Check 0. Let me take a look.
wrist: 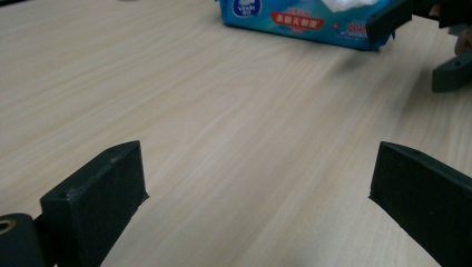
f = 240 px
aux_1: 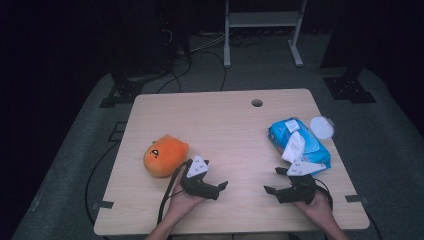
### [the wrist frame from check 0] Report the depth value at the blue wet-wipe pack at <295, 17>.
0.280 m

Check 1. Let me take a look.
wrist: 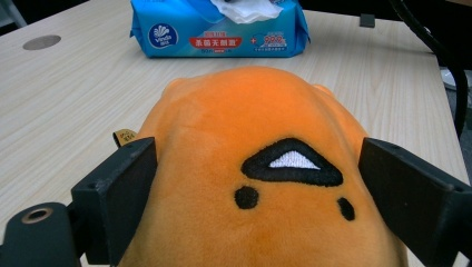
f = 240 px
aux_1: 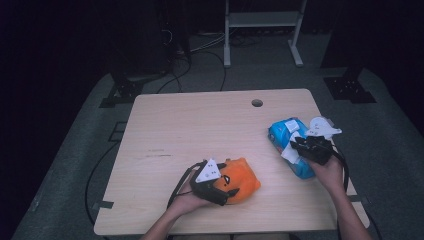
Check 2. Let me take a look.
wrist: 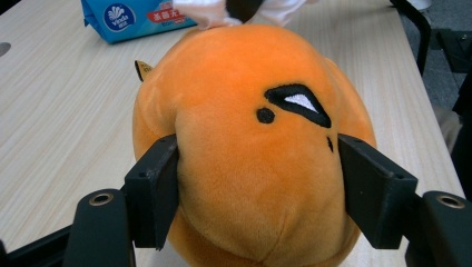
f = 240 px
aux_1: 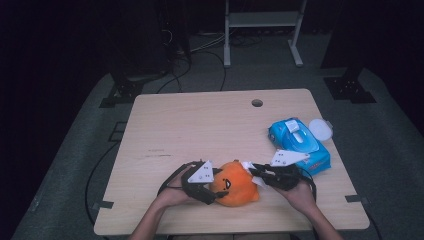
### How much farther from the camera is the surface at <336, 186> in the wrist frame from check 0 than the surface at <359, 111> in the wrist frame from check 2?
0.059 m

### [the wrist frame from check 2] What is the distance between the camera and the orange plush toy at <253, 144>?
0.072 m

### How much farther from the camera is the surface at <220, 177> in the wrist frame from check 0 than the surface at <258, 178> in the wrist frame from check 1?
0.089 m

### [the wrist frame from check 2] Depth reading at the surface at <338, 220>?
0.078 m

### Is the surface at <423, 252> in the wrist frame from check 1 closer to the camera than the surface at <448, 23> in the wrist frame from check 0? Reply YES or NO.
YES

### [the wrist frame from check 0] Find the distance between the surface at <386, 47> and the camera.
0.298 m

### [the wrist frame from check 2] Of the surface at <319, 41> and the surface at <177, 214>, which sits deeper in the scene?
The surface at <319, 41>

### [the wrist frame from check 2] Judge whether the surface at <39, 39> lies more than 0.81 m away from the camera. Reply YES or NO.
NO

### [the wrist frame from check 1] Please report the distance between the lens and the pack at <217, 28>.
0.273 m

